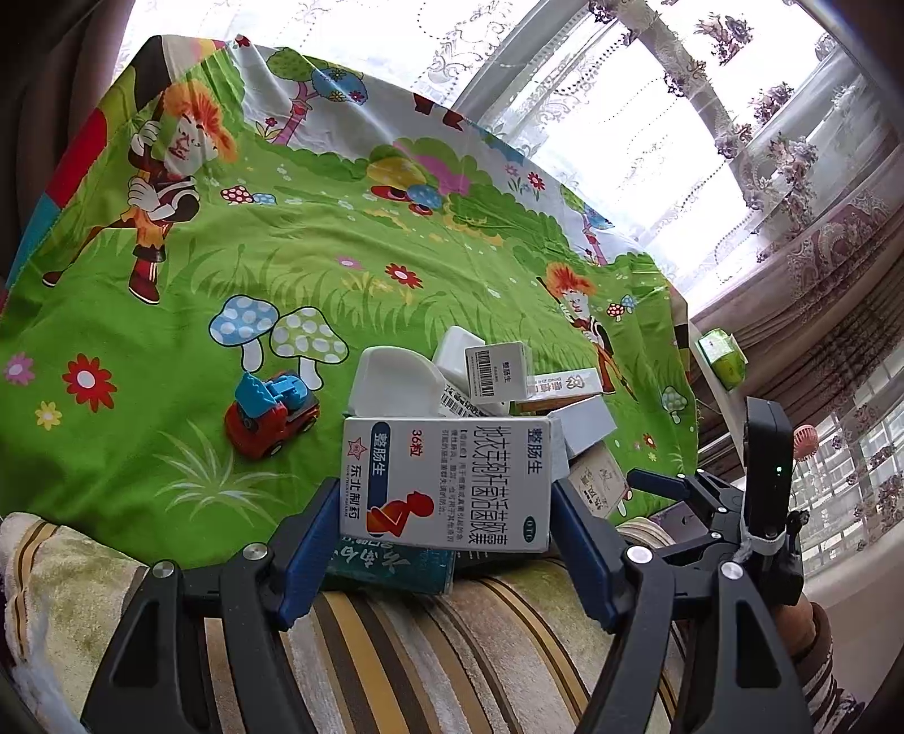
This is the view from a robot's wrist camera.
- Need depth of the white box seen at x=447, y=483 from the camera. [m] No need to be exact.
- 0.10 meters
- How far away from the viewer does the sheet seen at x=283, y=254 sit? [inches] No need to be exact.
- 10 inches
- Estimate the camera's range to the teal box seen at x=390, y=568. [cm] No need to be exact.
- 13 centimeters
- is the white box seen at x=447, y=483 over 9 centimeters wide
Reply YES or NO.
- NO
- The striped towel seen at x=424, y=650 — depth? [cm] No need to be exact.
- 11 centimeters
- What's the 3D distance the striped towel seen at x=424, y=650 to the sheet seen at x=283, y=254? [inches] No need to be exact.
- 12 inches
